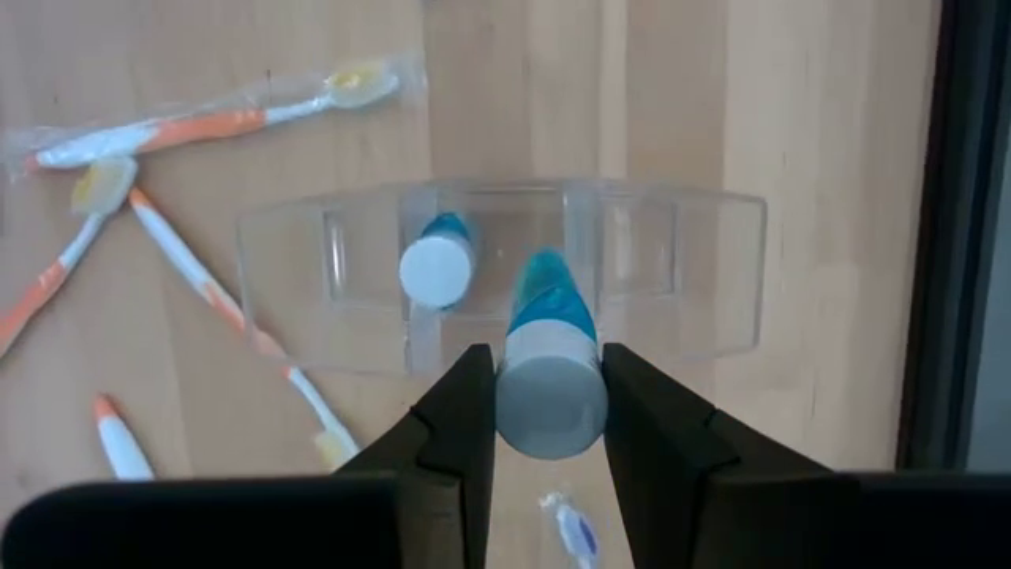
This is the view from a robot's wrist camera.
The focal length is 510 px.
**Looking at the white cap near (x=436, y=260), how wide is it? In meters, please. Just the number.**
0.023

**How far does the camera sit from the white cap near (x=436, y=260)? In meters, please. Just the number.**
0.160

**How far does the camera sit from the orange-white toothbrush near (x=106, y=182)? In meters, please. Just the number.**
0.241

